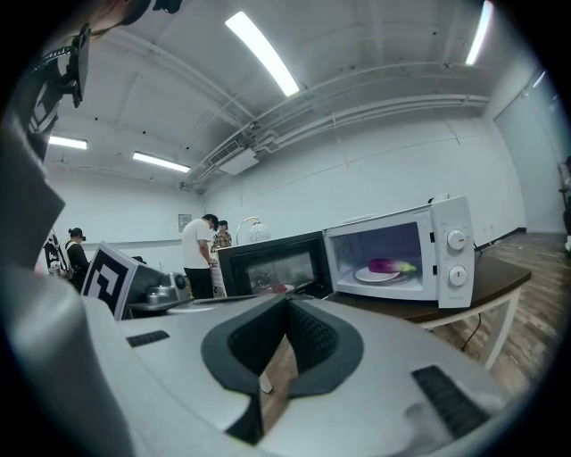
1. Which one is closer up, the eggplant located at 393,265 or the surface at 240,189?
The eggplant located at 393,265, it seems.
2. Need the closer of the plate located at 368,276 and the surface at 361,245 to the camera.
Pretty sure it's the plate located at 368,276.
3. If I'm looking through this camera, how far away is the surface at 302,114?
Roughly 2.21 m from the viewpoint.
